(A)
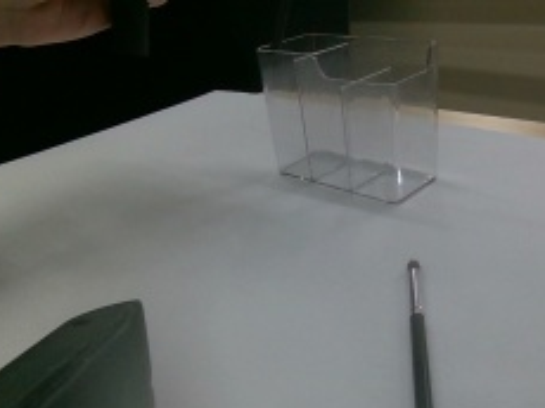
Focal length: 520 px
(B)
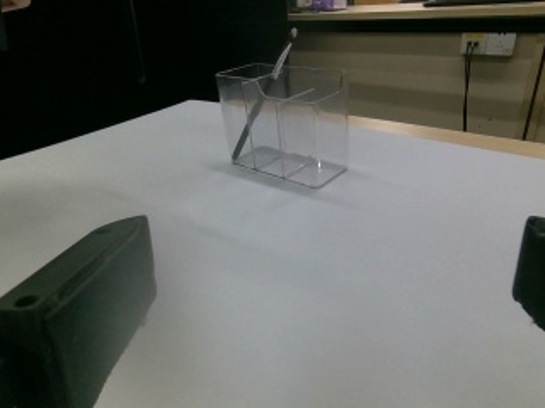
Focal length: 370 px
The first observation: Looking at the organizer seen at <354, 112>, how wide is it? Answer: 0.132 m
